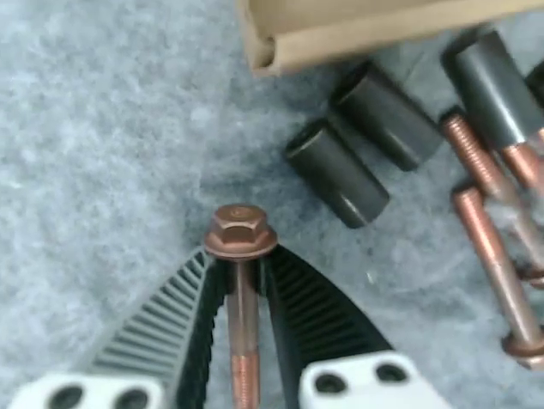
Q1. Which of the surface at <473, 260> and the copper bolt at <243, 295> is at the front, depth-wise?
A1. The copper bolt at <243, 295>.

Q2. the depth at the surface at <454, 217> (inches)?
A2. Approximately 5.3 inches.

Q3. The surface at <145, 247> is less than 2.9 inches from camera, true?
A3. Nope.

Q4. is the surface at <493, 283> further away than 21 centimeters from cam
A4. Nope.

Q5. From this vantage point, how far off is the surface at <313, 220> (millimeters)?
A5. Approximately 130 millimeters.

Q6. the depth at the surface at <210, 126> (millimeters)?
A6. Approximately 118 millimeters.

